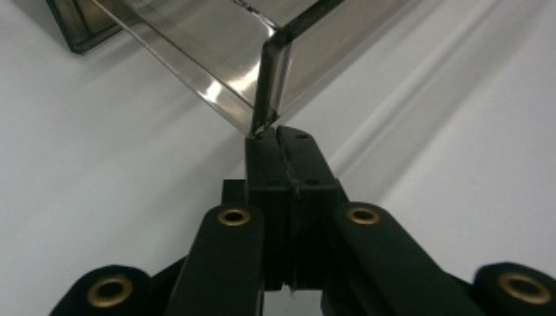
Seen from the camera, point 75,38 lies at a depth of 13.3 cm.
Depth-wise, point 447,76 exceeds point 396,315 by 9.4 cm.
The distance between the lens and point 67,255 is 10.0 cm.
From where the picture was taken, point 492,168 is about 12.4 cm away.
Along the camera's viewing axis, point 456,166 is 12.4 cm out.
